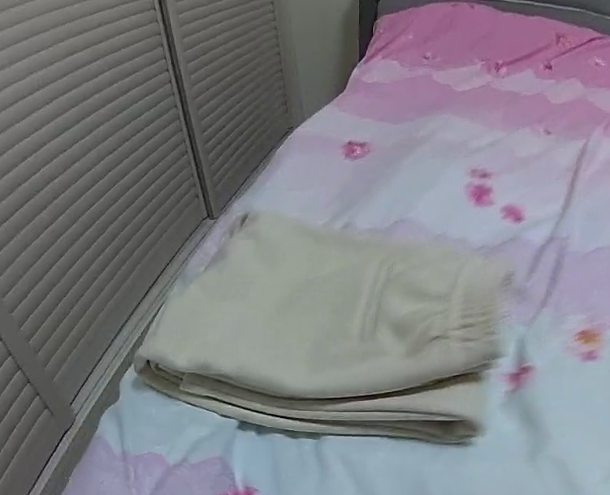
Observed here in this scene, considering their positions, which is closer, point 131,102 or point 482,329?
point 482,329

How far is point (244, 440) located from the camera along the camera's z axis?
39.0 cm

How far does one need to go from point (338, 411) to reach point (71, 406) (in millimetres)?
927

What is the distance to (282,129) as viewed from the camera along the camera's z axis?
2.316m

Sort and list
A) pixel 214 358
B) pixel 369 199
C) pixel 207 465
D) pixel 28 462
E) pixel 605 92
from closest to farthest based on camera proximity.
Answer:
pixel 207 465, pixel 214 358, pixel 369 199, pixel 28 462, pixel 605 92

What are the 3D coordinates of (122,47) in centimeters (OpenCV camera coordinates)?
(-46.7, -55.7, 119.7)

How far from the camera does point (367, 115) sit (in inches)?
37.03

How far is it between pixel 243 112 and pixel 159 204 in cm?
63.1

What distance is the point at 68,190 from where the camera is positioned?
1.069 metres

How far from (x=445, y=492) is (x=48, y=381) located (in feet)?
3.086

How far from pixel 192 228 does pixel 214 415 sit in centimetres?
127.8

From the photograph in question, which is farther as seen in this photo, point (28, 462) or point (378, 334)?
point (28, 462)

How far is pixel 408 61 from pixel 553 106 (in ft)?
1.306

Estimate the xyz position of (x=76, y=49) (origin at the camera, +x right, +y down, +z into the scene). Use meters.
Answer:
(-0.523, -0.502, 1.043)

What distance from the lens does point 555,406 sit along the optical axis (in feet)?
1.302

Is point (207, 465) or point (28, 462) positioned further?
point (28, 462)

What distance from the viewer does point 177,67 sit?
1446 mm

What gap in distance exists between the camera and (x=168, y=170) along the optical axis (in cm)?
147.8

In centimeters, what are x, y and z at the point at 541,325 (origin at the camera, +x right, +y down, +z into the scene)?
(24.6, 7.1, 47.6)

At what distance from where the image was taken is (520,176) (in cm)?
68.2

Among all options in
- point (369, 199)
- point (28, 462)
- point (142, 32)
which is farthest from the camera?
point (142, 32)

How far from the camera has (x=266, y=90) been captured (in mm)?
2103

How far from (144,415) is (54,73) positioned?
90.8cm
